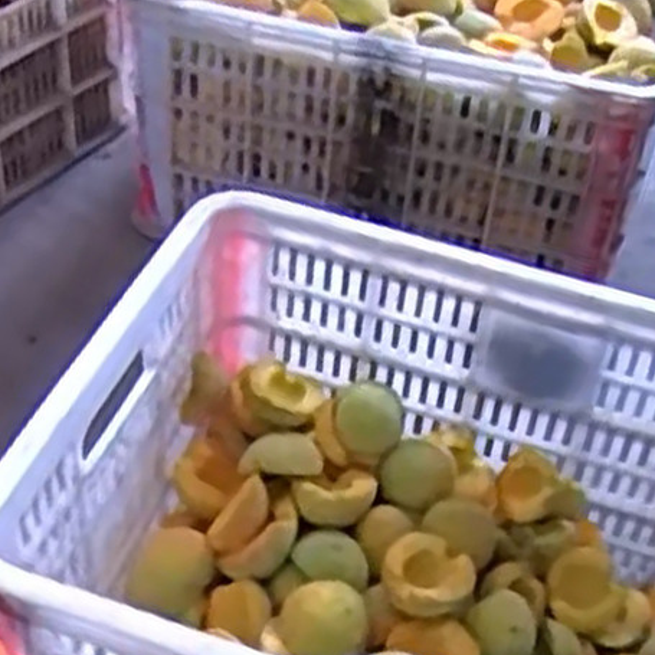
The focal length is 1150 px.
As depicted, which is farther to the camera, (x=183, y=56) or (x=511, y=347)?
(x=183, y=56)

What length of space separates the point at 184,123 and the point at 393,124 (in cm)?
22.7

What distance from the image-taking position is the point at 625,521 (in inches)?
35.85

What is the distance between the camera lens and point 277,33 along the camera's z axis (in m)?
0.990

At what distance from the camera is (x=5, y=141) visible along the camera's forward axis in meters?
1.150

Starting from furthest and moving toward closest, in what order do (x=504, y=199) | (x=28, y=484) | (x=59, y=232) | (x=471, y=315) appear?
(x=59, y=232), (x=504, y=199), (x=471, y=315), (x=28, y=484)

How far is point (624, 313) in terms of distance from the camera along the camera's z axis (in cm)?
76.6

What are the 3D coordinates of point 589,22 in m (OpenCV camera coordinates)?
(0.257, -0.299, 1.096)

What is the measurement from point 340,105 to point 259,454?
354 mm

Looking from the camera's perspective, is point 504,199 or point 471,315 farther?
point 504,199

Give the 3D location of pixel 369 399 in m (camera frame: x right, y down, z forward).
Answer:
(0.031, 0.052, 0.860)

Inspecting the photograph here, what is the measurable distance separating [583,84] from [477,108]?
0.095 meters

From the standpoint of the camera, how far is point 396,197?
108.0 centimetres

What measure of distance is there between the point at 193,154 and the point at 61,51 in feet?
0.533

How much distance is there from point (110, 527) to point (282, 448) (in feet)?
0.428

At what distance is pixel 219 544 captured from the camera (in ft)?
2.638

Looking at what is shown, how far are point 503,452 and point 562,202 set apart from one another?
0.253 m

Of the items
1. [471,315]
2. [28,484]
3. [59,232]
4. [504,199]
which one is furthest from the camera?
[59,232]

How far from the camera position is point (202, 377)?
87.7 centimetres

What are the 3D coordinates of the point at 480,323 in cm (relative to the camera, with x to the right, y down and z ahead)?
(10.9, -0.3, 81.6)

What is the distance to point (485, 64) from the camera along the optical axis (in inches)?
39.49

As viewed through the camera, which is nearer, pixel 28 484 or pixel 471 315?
pixel 28 484

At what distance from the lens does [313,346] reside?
0.892 meters
